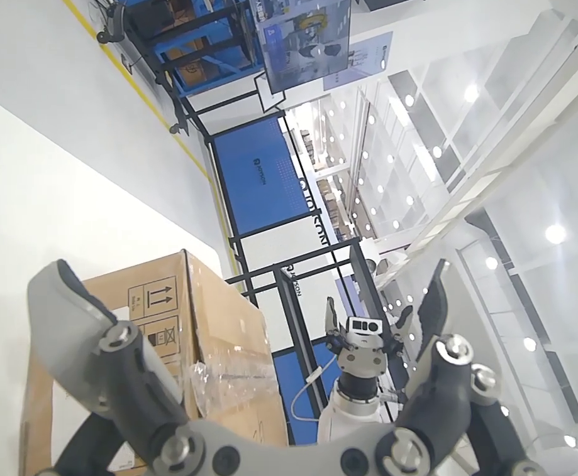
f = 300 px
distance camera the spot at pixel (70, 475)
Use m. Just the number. 0.07
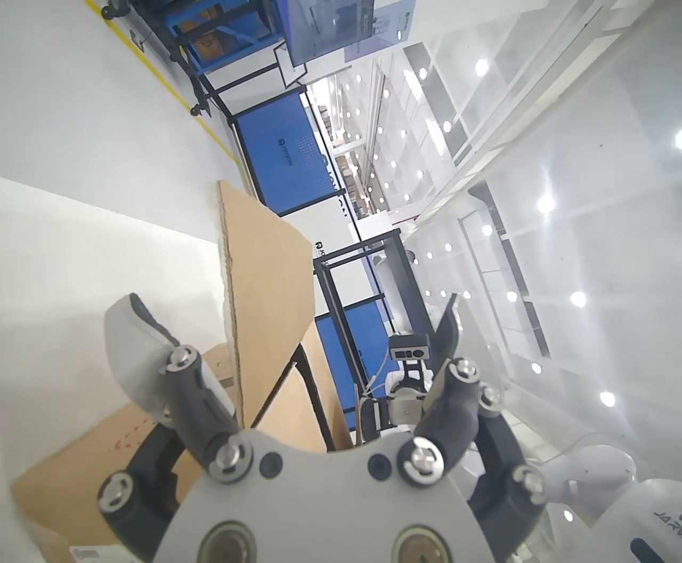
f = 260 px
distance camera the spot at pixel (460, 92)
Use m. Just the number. 4.27
